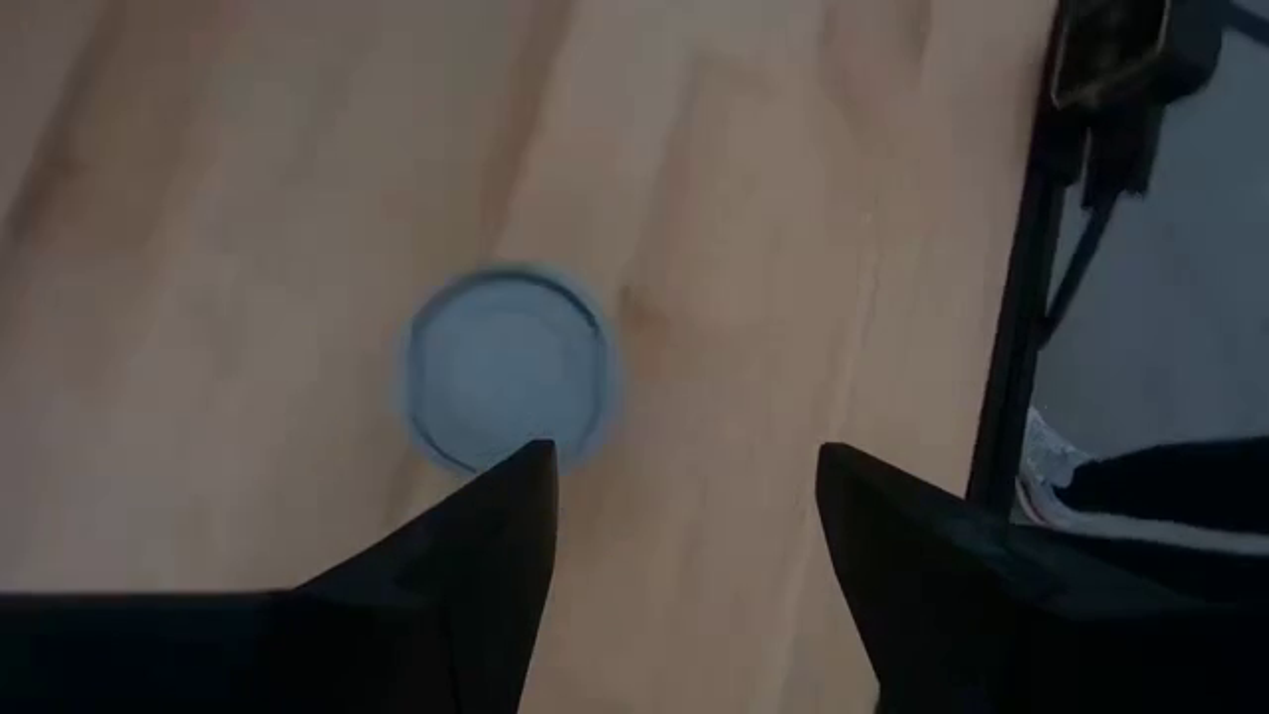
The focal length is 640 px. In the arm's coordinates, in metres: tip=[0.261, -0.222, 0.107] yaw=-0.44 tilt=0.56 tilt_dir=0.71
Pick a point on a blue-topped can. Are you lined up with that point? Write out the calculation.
Blue-topped can: at (508, 371)
Spot straight below the gripper: (587, 472)
Offset right in the picture ≈ -0.028 m
Offset up in the picture ≈ 0.029 m
Picture right, in the arm's axes = (cos(yaw), sin(yaw)) = (cos(-0.44), sin(-0.44)) = (0.905, -0.426)
Picture up, in the arm's axes = (-sin(yaw), cos(yaw)) = (0.426, 0.905)
Move = offset right × picture right + offset up × picture up = -0.028 × (0.905, -0.426) + 0.029 × (0.426, 0.905) = (-0.013, 0.038) m
Goal = tip + move = (0.261, -0.222) + (-0.013, 0.038) = (0.248, -0.184) m
Length of the move = √((-0.013)² + 0.038²) = 0.040 m
Lined up (within 0.02 m)? 0.040 ≥ 0.02, so no
